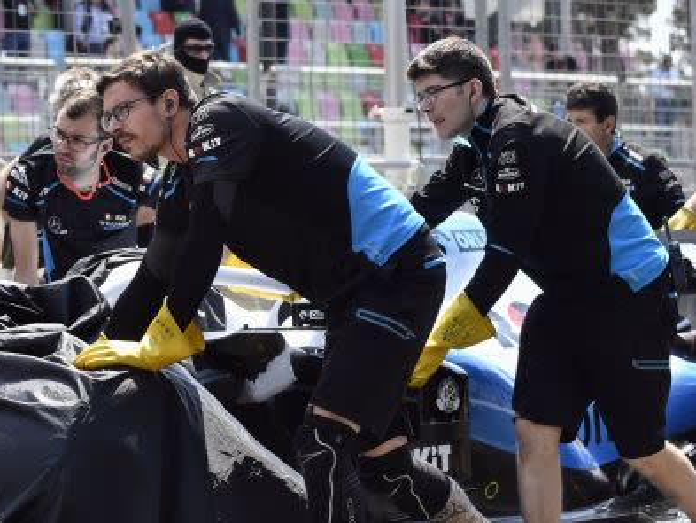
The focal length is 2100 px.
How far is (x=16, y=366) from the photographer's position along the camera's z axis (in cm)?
617

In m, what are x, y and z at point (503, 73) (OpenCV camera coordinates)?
(1.15, -1.39, 15.63)

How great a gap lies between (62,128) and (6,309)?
240 cm

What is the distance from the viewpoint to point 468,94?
7041mm

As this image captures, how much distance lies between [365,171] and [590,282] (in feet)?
3.64

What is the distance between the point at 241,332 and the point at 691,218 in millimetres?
3491

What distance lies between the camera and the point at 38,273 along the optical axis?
9.58 m

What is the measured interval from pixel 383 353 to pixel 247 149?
729 mm

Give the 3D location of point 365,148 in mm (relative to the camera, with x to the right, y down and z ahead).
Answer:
(134, -865, 16073)

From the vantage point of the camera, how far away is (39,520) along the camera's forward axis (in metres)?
5.85

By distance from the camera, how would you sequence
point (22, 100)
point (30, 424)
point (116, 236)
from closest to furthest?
point (30, 424), point (116, 236), point (22, 100)

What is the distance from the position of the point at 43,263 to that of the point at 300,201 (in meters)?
3.55

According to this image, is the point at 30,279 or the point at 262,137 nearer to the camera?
the point at 262,137

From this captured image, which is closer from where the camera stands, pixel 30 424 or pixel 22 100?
pixel 30 424

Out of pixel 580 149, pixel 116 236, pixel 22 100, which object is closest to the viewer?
pixel 580 149

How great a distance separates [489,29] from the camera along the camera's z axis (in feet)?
52.7

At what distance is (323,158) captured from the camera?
6296 mm

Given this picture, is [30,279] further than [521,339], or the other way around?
[30,279]

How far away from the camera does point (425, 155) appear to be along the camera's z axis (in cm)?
1576

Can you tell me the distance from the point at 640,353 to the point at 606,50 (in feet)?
31.2

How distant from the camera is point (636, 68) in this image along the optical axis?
16716 mm

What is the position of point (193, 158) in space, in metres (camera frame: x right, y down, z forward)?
(-0.45, -0.30, 6.08)

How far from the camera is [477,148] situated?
23.3 feet
